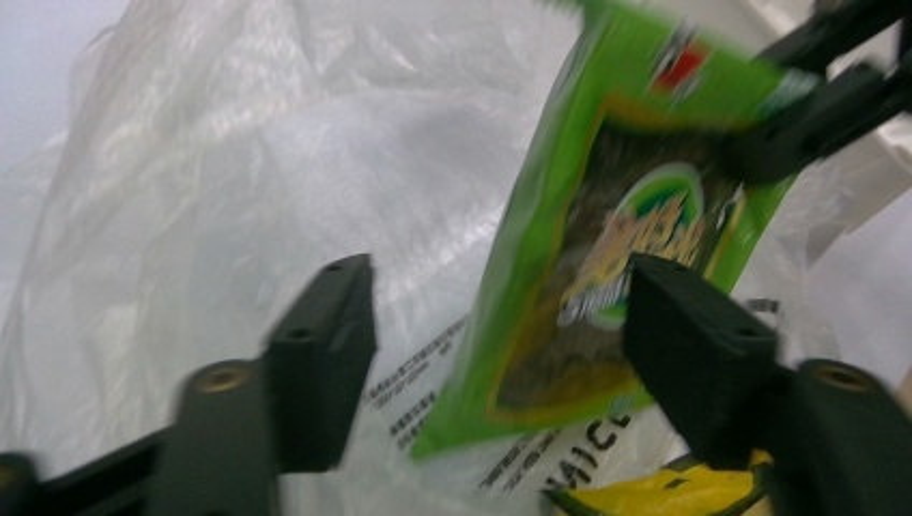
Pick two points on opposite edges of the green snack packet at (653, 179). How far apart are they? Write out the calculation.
Actual size ≈ 12.2 cm
Endpoints: (558, 425), (708, 40)
Size in pixels = √((708 - 558)² + (425 - 40)²) = 413 px
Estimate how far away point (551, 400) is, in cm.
15.3
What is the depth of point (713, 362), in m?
0.068
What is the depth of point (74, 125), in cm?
17.7
